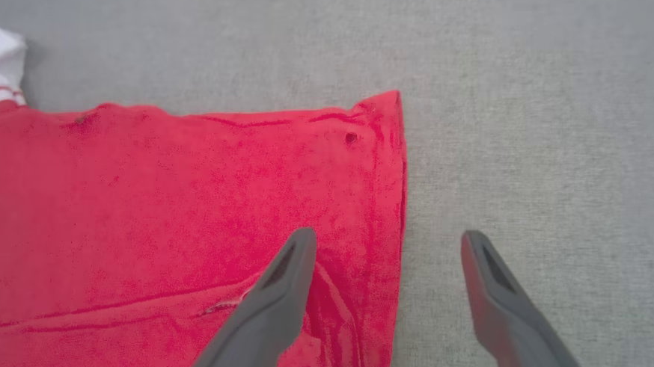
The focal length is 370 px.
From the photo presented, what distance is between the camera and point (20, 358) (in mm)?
213

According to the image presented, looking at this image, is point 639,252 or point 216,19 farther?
point 216,19

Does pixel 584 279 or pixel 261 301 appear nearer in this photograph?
pixel 261 301

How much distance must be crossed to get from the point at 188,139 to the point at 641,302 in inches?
10.30

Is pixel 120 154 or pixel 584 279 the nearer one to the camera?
pixel 584 279

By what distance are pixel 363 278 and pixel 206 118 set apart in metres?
0.140

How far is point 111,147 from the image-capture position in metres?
0.253

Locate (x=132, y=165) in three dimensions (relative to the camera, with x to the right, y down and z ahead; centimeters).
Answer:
(-11.8, -1.1, 24.5)

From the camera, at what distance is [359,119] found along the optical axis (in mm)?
216

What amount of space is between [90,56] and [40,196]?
11.7 centimetres

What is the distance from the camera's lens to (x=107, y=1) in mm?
339

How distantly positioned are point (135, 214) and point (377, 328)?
15.4 centimetres

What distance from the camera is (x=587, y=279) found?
16.6 centimetres

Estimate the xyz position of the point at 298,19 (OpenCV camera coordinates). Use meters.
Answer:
(-0.020, -0.121, 0.277)

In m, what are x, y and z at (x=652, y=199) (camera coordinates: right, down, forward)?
(0.172, 0.009, 0.172)

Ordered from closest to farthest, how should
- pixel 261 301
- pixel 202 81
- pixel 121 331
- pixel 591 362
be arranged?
pixel 261 301 < pixel 591 362 < pixel 121 331 < pixel 202 81

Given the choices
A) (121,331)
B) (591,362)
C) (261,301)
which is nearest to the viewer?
(261,301)

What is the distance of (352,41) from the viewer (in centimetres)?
25.6

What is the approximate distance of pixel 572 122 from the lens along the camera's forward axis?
0.653 feet

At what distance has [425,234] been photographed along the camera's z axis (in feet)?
0.627

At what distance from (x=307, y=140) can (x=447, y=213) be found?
0.299 ft

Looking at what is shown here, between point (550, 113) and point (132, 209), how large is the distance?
254mm

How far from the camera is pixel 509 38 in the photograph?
233 mm
